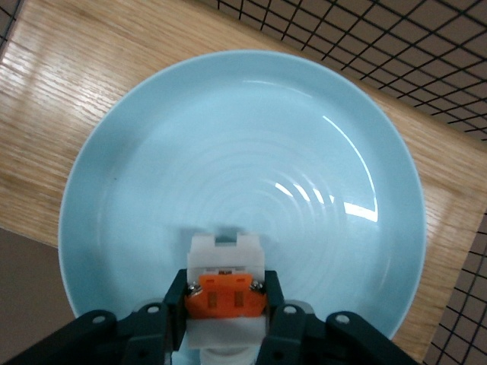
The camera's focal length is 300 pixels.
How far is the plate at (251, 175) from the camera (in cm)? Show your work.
Physical span ≈ 18.1 cm
Opposite edges: (69, 176), (424, 202)
Span in pixels = √((424 - 69)² + (202 - 176)²) = 356 px
Distance from the camera = focal length × physical span / span in pixels = 300 × 18.1 / 356 = 15.3 cm
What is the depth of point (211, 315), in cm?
13.3
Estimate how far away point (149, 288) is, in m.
0.157
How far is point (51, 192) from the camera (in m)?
0.154
